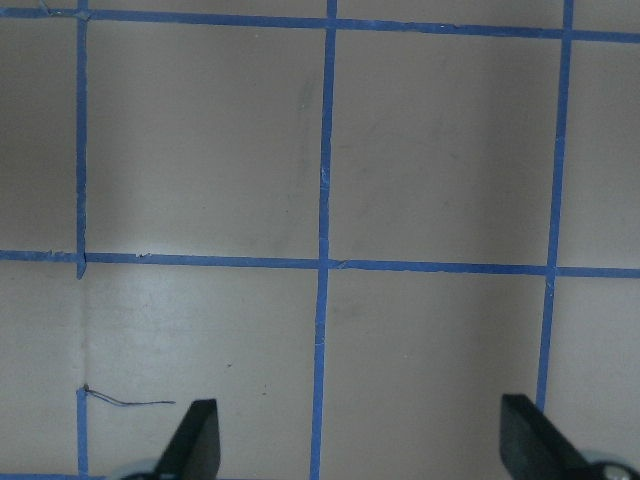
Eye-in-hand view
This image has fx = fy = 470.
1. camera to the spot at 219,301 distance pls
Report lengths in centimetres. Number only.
47.9
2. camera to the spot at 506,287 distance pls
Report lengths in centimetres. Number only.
48.5
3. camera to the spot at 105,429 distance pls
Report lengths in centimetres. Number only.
48.8
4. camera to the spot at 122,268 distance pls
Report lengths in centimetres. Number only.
47.3
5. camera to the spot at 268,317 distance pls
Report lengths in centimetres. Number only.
48.1
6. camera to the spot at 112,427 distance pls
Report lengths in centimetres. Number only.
48.8
